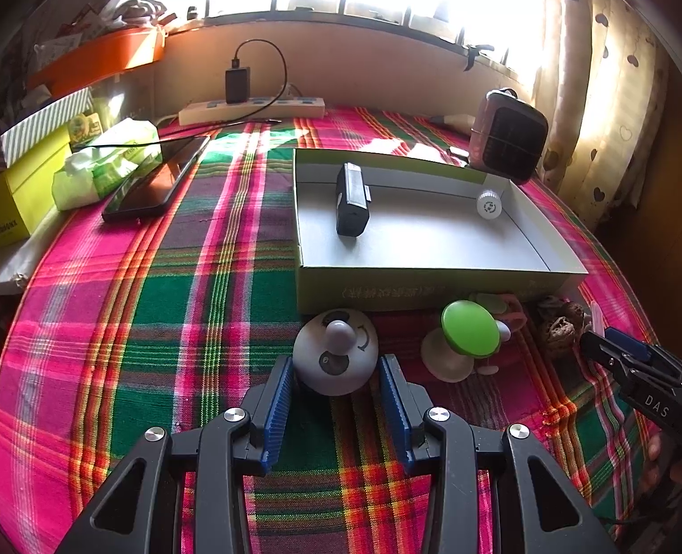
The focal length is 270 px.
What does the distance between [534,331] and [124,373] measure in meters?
0.26

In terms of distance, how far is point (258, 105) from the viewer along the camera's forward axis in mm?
373

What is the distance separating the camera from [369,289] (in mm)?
139

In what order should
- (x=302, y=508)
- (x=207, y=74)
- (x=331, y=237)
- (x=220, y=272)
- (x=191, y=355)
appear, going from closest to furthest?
1. (x=302, y=508)
2. (x=191, y=355)
3. (x=220, y=272)
4. (x=331, y=237)
5. (x=207, y=74)

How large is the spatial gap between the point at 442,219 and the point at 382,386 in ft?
0.56

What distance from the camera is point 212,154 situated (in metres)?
0.27

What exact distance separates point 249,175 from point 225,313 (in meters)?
0.16

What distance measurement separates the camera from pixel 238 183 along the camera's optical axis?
23.3 cm

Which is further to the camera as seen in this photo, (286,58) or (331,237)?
(286,58)

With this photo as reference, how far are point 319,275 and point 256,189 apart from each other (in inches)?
5.63

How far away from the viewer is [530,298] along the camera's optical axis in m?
0.17

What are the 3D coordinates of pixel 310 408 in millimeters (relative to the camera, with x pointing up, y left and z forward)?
(-59, 14, 113)

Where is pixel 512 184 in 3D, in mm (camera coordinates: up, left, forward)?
(107, -193, 253)

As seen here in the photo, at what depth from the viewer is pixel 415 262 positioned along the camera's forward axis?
18.6 centimetres

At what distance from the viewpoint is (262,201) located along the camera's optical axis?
212mm

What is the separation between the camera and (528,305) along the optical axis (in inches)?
7.01
